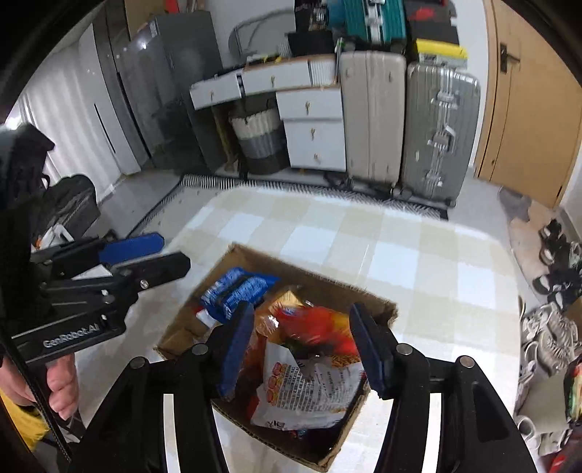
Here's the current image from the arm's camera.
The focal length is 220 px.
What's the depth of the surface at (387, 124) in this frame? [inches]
43.0 inches.
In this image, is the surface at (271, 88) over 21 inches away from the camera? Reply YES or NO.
YES.
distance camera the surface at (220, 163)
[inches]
73.9 inches.
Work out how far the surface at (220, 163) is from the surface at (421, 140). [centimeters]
168.4 centimeters.
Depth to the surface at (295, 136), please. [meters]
1.388 meters.
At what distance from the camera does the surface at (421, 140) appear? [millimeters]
1086 millimeters.
